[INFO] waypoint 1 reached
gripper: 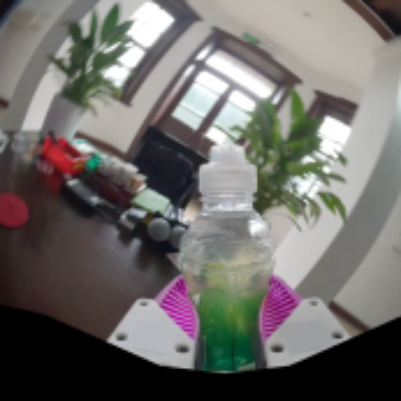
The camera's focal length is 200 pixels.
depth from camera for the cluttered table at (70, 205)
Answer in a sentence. The distance between the lens and the cluttered table at (70, 205) is 38cm.
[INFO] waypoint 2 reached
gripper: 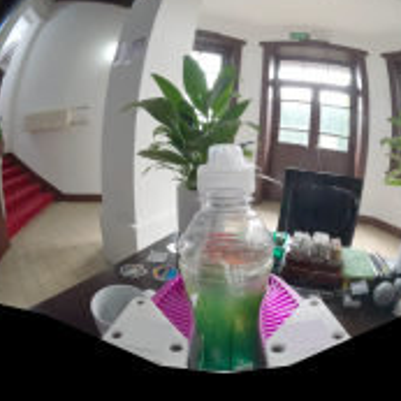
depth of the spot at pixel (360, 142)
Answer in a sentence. Measured from the camera, the spot at pixel (360, 142) is 230cm away.
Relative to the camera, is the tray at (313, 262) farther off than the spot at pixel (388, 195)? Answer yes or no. no
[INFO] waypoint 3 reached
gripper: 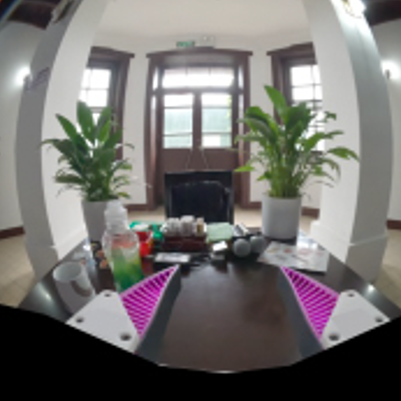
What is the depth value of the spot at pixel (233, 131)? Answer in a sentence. In this image, the depth of the spot at pixel (233, 131) is roughly 355cm.
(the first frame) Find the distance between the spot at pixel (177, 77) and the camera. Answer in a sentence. From where the picture was taken, the spot at pixel (177, 77) is about 293cm away.
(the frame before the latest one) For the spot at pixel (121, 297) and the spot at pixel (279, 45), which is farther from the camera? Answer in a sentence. Between the spot at pixel (121, 297) and the spot at pixel (279, 45), the more distant from the lens is the spot at pixel (279, 45).
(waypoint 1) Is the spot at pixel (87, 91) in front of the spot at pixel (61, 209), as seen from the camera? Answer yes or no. no
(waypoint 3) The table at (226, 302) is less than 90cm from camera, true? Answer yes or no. yes
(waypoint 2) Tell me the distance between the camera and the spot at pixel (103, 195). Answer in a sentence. From the lens, the spot at pixel (103, 195) is about 140cm away.
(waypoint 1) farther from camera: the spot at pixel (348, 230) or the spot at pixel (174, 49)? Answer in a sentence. Given the spot at pixel (348, 230) and the spot at pixel (174, 49), the farther one from the lens is the spot at pixel (174, 49).
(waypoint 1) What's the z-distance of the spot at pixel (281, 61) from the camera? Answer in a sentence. The distance from the camera to the spot at pixel (281, 61) is 273cm.
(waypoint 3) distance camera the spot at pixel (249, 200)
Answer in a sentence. The spot at pixel (249, 200) is at a depth of 355cm.
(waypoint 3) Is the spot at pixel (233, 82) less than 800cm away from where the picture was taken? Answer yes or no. yes
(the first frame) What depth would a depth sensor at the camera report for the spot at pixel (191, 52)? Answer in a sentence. Looking through the camera, the spot at pixel (191, 52) is about 280cm away.
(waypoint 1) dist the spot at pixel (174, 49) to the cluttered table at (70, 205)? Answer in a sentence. The distance of the spot at pixel (174, 49) from the cluttered table at (70, 205) is about 356cm.
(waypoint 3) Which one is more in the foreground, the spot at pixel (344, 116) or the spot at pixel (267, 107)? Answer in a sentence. Looking at the spot at pixel (344, 116) and the spot at pixel (267, 107), what sits nearer the lens is the spot at pixel (344, 116).
